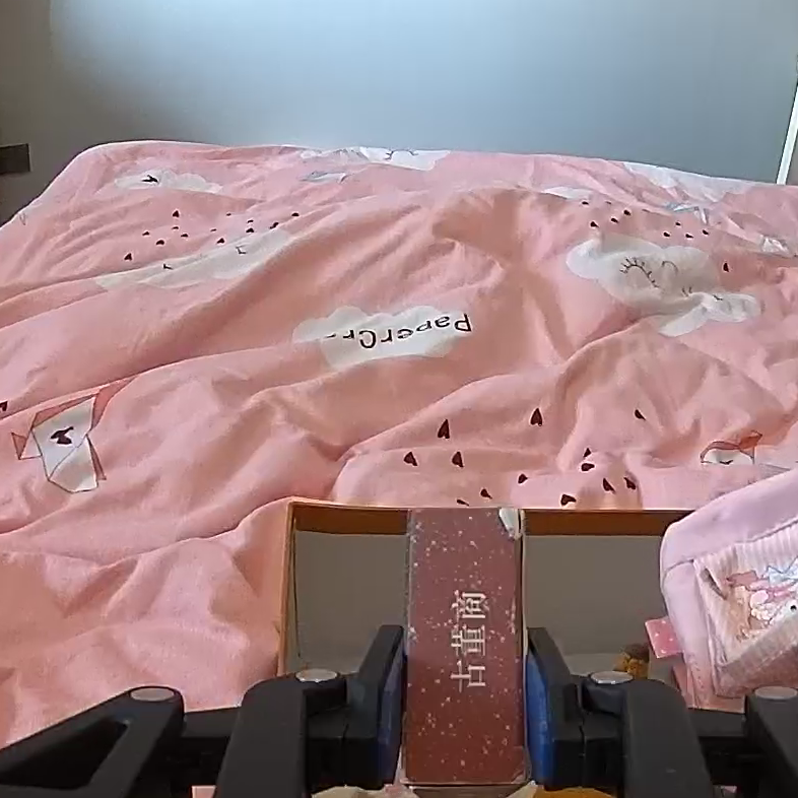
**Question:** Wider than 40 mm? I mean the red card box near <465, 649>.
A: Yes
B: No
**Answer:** B

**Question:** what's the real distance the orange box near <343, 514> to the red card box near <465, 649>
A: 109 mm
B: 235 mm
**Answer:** B

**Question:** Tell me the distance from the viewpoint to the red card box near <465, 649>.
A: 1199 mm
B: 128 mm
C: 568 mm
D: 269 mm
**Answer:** B

